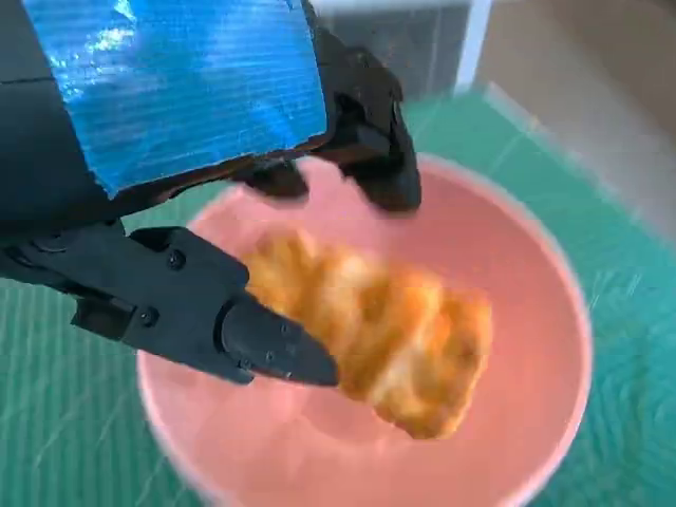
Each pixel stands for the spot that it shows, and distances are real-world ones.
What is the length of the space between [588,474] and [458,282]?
124 millimetres

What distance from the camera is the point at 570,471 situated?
0.224m

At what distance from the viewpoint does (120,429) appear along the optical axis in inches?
9.86

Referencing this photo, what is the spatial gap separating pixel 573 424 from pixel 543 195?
23.7cm

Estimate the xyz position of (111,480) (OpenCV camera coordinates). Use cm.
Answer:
(-12.8, 12.7, 23.3)

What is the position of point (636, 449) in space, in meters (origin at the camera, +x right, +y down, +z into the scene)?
(0.166, 0.107, 0.227)

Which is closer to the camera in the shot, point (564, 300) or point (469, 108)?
point (564, 300)

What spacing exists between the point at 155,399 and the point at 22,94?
14.1 centimetres

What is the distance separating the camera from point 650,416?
23.7 cm

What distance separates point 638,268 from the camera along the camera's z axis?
301mm

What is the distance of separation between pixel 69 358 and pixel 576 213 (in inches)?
15.71

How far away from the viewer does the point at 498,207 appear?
224 mm

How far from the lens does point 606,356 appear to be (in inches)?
10.32

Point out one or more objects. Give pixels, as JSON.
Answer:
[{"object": "bread", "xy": [380, 338]}]

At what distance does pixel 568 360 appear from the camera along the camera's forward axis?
0.185 meters

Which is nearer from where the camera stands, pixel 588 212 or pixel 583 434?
pixel 583 434

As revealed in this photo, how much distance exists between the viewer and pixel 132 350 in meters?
0.284

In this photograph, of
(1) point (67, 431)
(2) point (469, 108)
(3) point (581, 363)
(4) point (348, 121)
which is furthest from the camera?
(2) point (469, 108)
